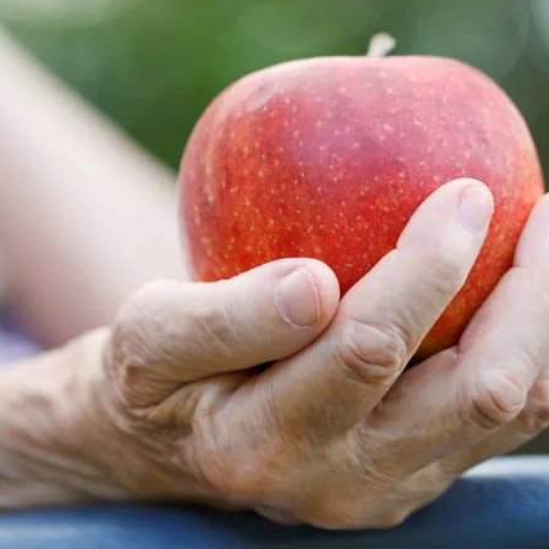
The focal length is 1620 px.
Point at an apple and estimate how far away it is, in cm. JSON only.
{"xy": [352, 167], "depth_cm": 34.3}
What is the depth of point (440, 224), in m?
0.319
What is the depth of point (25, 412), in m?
0.397
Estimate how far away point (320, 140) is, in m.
0.345
